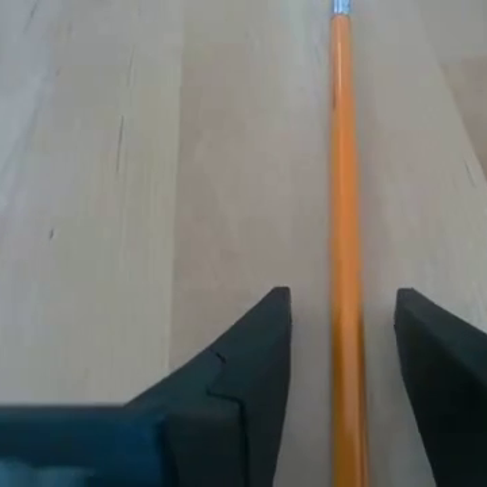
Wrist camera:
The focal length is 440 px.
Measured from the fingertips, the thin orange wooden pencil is 2 cm away.
